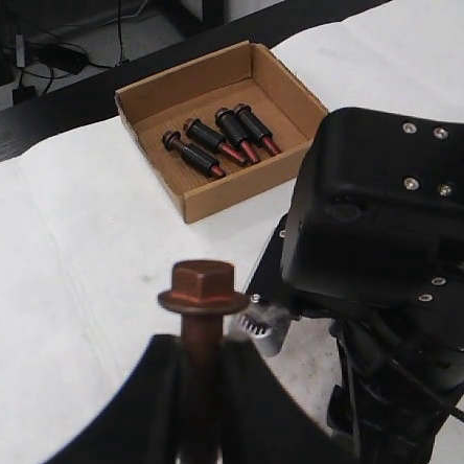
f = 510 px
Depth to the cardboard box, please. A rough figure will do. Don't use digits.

fifty-five centimetres

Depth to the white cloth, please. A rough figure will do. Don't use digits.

forty-two centimetres

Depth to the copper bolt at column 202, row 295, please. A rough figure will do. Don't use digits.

eleven centimetres

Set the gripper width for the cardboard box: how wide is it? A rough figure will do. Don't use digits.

sixteen centimetres

